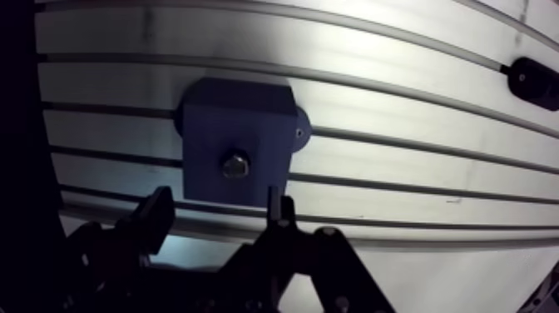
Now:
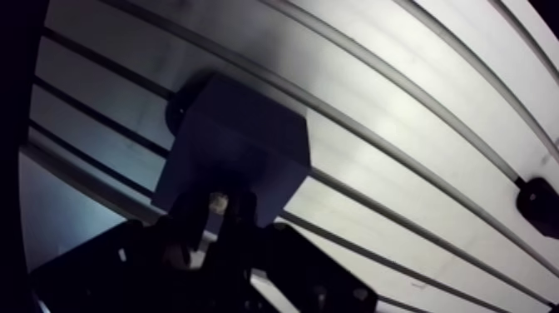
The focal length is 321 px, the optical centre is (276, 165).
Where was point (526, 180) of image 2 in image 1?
[509, 64]
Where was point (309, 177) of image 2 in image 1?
[313, 136]
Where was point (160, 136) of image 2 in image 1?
[176, 151]
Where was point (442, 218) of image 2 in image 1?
[445, 128]
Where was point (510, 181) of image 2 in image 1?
[494, 72]
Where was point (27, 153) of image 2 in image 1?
[66, 214]
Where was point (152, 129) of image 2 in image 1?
[167, 148]
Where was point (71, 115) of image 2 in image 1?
[92, 165]
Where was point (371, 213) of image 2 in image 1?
[378, 147]
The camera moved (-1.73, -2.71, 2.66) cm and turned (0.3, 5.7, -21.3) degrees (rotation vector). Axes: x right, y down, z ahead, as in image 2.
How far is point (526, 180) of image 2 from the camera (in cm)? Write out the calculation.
In image 1: (509, 64)
Lens distortion: too large to triangulate
Estimated depth ≈ 24.4 cm
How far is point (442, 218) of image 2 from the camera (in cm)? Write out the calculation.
In image 1: (445, 128)
Lens distortion: too large to triangulate
Estimated depth ≈ 27.2 cm
